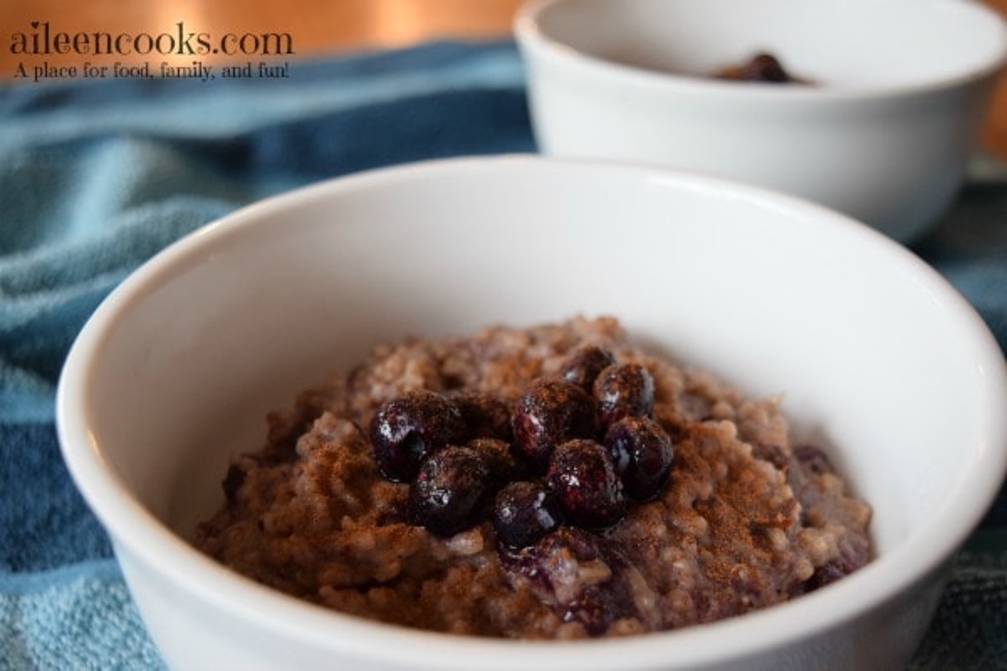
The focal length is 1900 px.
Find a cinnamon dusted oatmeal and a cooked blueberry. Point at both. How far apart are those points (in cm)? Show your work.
Cinnamon dusted oatmeal: pixel (534, 494), depth ≈ 25.9 cm
Cooked blueberry: pixel (412, 431), depth ≈ 27.1 cm
Gap in the image plane ≈ 1.9 cm
Depth gap = 27.1 − 25.9 = 1.2 cm
Distance = √(gap in the image plane² + depth gap²) = √(1.9² + 1.2²) = 2.2 cm
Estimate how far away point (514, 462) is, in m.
0.27
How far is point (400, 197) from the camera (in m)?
0.32
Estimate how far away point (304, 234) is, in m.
0.31
